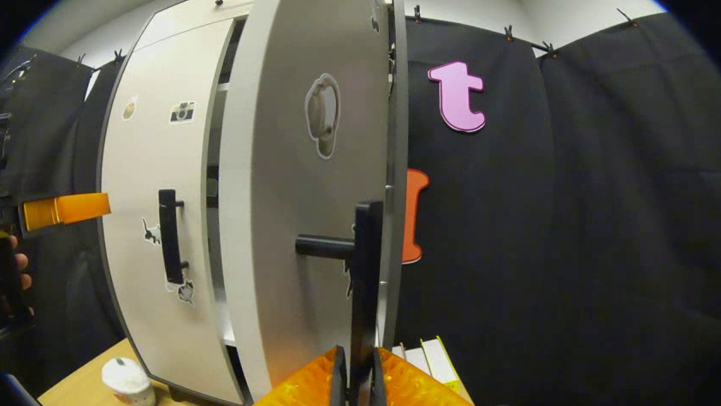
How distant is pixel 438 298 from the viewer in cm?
71.0

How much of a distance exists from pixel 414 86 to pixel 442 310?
29.25 inches

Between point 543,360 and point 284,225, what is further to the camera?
point 543,360

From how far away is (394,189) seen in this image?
261mm

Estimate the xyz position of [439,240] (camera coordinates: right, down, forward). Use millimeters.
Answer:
(215, 113, 716)

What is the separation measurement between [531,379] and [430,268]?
58.4cm

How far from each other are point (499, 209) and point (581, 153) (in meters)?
0.347

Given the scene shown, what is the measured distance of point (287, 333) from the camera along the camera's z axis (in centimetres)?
11.2

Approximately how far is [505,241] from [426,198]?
27.6cm

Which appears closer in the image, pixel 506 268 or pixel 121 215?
pixel 121 215

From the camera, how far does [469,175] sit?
2.353 ft

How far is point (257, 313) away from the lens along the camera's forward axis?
93 mm

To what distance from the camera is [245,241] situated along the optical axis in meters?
0.091

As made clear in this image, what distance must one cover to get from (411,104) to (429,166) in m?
0.214

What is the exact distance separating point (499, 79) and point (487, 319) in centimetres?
86.2

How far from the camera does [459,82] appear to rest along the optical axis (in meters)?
0.724

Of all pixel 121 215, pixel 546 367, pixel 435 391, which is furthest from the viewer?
pixel 546 367

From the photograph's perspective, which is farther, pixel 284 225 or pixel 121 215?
pixel 121 215

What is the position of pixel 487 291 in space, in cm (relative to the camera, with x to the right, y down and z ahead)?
(37.3, 28.6, 70.0)

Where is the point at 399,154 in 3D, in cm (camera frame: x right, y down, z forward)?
(3.9, -5.4, 26.4)

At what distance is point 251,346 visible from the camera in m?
0.095

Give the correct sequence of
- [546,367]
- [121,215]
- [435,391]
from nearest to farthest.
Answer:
[435,391] → [121,215] → [546,367]

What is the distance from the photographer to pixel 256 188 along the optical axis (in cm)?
9.2
